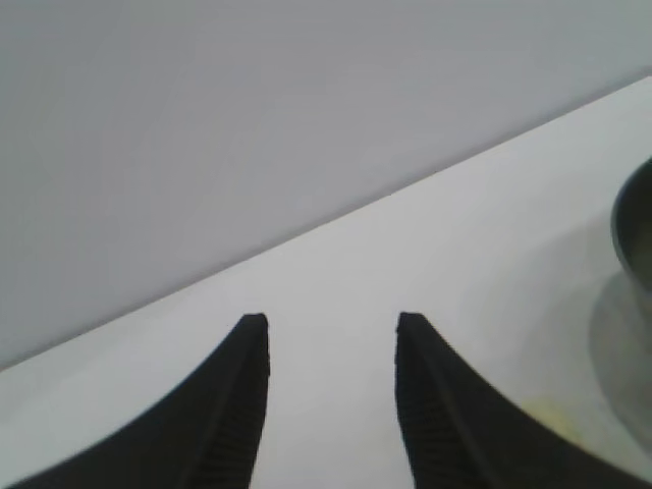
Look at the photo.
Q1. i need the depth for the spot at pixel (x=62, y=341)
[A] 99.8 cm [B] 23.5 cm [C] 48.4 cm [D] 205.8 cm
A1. C

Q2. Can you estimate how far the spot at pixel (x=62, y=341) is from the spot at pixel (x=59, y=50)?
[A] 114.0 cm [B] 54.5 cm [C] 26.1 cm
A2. C

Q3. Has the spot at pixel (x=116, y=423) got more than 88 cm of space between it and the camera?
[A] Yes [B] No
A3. B

